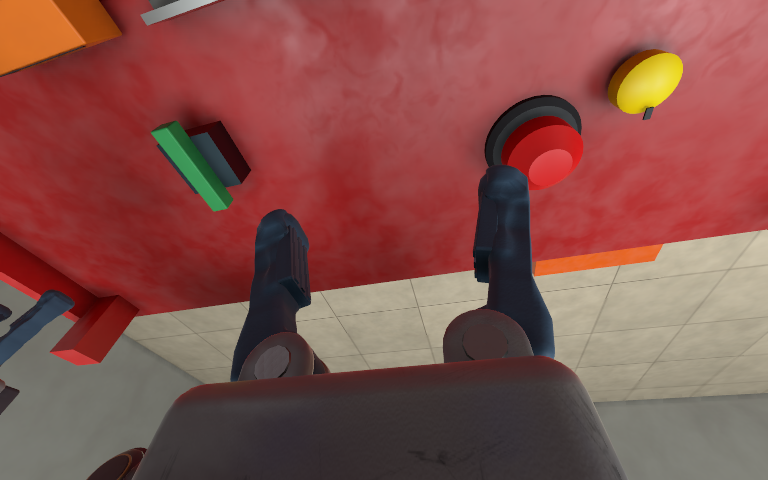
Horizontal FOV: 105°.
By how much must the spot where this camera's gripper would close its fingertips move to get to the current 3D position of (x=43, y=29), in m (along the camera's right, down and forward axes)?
(-0.296, -0.169, 0.133)

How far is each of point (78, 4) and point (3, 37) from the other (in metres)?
0.072

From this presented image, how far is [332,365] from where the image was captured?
269.0cm

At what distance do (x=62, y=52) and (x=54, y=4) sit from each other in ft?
0.129

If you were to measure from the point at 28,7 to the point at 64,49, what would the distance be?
0.031 meters

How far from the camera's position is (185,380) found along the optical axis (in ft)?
9.399

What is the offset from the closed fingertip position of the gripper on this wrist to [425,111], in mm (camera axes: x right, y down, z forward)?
(48, -138, 224)

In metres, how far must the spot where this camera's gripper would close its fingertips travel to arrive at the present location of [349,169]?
0.295

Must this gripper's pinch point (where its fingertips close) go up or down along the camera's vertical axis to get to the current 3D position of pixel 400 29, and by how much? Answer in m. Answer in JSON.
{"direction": "up", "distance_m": 0.197}

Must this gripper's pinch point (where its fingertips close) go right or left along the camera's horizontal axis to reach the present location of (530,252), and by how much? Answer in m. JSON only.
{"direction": "right", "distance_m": 0.038}

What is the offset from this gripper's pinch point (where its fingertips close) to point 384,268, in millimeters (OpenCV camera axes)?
(0, 65, 414)

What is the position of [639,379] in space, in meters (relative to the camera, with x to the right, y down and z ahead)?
(2.355, 1.286, 2.715)

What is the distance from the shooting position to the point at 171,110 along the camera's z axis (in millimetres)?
353

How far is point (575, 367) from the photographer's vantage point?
258.5cm

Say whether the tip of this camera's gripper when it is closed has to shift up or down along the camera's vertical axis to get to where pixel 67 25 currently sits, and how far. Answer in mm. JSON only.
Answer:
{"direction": "up", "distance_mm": 171}

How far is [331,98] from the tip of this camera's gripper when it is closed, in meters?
0.271

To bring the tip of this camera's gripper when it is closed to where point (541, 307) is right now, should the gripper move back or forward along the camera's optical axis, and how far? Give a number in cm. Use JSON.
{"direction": "back", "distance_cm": 5.5}

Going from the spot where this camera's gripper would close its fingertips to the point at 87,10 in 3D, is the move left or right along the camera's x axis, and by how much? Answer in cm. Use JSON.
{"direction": "left", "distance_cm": 27.0}

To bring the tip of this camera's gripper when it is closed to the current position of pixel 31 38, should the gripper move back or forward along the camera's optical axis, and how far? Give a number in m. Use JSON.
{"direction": "forward", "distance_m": 0.137}

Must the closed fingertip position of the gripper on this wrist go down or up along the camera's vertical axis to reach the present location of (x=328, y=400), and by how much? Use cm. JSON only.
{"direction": "down", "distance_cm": 3.8}
